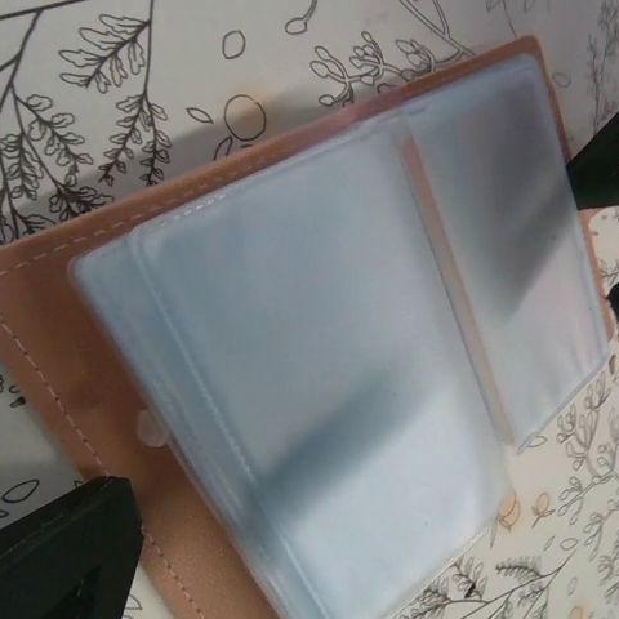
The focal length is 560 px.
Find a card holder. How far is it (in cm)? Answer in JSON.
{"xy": [17, 295], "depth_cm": 8.6}
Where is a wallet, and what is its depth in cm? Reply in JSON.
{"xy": [325, 308], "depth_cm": 10.9}
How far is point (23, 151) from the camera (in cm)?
8.8
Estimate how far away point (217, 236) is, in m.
0.095
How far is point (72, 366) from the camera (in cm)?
9.1
